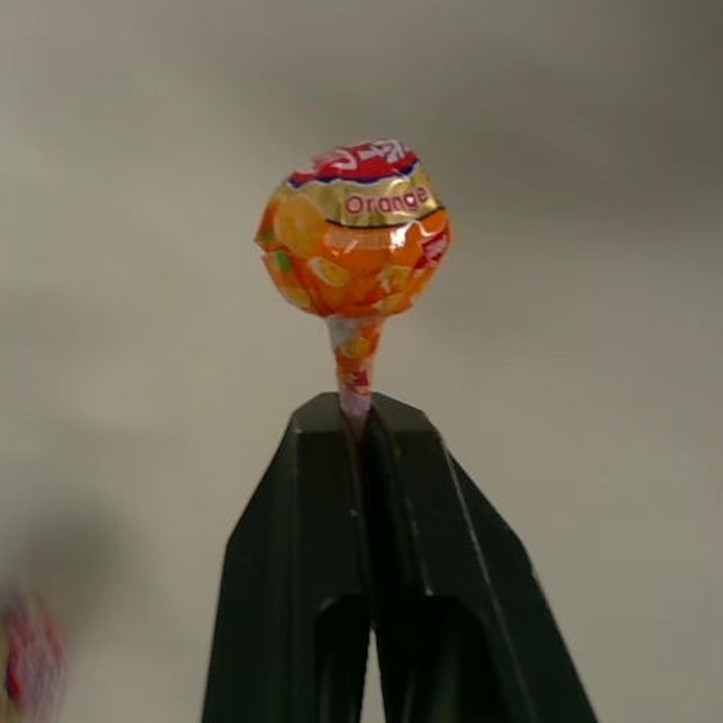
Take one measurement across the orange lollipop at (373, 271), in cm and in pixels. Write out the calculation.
True size ~ 2.3 cm
Edge pixels: (304, 310), (448, 231)
Apparent size = sqrt((448 - 304)**2 + (310 - 231)**2) = 164 px
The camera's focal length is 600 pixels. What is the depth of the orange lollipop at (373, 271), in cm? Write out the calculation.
Depth = focal length * true size / apparent size = 600 * 2.3 / 164 = 8.4 cm
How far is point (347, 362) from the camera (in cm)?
8.8
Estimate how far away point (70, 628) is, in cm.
15.8
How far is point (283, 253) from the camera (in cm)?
8.5
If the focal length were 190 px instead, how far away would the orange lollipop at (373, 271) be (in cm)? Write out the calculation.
Depth = focal length * true size / apparent size = 190 * 2.3 / 164 = 2.7 cm
